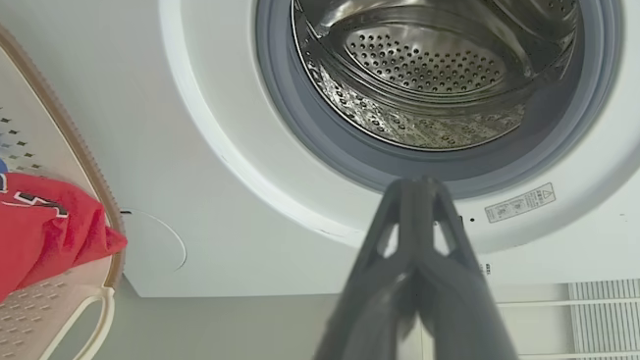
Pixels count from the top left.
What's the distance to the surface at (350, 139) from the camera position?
21.8 inches or so.

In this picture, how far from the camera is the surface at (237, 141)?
Around 22.0 inches.

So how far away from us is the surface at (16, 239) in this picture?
Around 17.8 inches.

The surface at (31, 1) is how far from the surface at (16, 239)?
It comes to 8.6 inches.

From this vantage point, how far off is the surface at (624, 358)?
The surface at (624, 358) sits about 71.7 inches away.

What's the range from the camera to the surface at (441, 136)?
It's about 21.6 inches away.

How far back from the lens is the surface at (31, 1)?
19.6 inches from the camera.

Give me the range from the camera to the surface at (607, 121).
Roughly 17.1 inches from the viewpoint.

